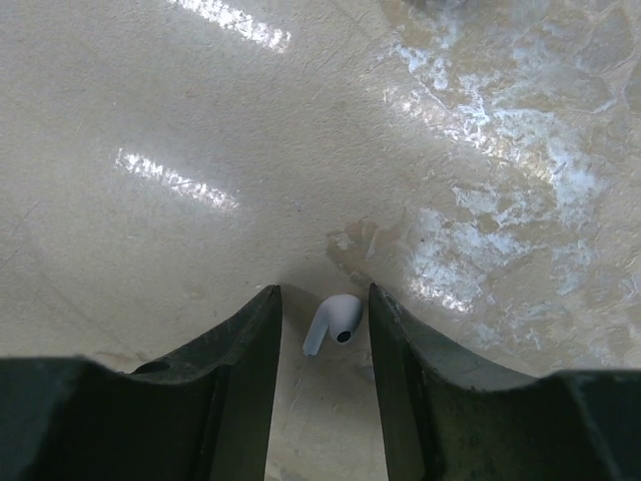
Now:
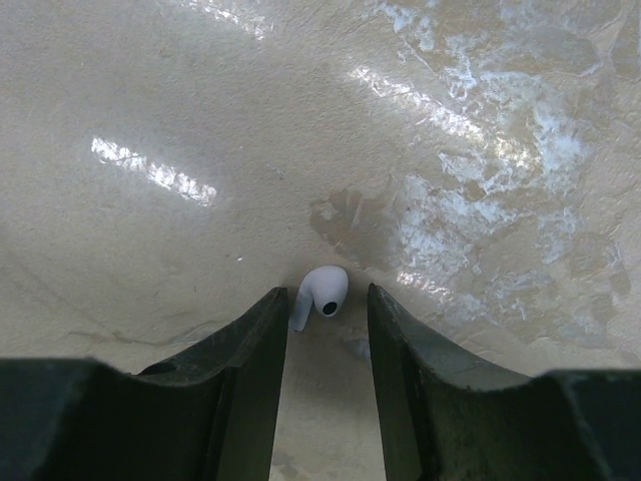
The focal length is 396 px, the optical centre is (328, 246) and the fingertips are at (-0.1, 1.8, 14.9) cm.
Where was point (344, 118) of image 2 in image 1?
[360, 154]
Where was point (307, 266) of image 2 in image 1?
[323, 294]
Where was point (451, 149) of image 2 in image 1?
[464, 183]
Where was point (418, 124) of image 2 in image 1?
[432, 159]
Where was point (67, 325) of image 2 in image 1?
[95, 345]
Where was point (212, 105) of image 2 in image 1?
[234, 141]
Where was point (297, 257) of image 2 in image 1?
[314, 285]
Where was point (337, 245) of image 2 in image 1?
[352, 274]
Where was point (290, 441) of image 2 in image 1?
[305, 463]
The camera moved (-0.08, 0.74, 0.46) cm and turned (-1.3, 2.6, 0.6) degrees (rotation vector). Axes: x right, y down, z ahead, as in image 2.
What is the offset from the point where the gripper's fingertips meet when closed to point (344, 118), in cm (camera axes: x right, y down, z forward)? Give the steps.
In image 1: (360, 154)
Lens distortion: small
Corrected for the turn = (360, 154) rotated by (1.3, -2.6, -0.6) degrees = (341, 144)
Parallax in y = 144 - 118 = 26 px
Pixels from centre = 144 - 246 = -102 px
Depth = (focal length * move down - pixels from centre * move ahead) / parallax = (396 * 0.74 - (-102) * 0.46) / 26 = (293.04 - (-46.92)) / 26 = 339.96 / 26 = 13.1 cm
Right of the camera = (x - centre x) * depth / focal length = (344 - 328) * 13.1 / 396 = 0.5 cm
Down from the camera = (y - centre y) * depth / focal length = (118 - 246) * 13.1 / 396 = -4.2 cm
From the fingertips = (right, down, depth) - fingertips = (0.5, -4.2, 13.1) - (-0.1, 1.8, 14.9) = (0.6, -6.0, -1.8) cm
Between the fingers? no
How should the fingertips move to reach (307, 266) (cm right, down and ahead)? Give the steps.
In image 1: (323, 294)
Lens distortion: small
Corrected for the turn = (323, 294) rotated by (1.3, -2.6, -0.6) degrees = (305, 285)
Parallax in y = 285 - 266 = 19 px
Pixels from centre = 285 - 246 = 39 px
Depth = (focal length * move down - pixels from centre * move ahead) / parallax = (396 * 0.74 - 39 * 0.46) / 19 = (293.04 - 17.94) / 19 = 275.1 / 19 = 14.5 cm
Right of the camera = (x - centre x) * depth / focal length = (307 - 328) * 14.5 / 396 = -0.8 cm
Down from the camera = (y - centre y) * depth / focal length = (266 - 246) * 14.5 / 396 = 0.7 cm
From the fingertips = (right, down, depth) - fingertips = (-0.8, 0.7, 14.5) - (-0.1, 1.8, 14.9) = (-0.7, -1.1, -0.4) cm
Between the fingers? maybe
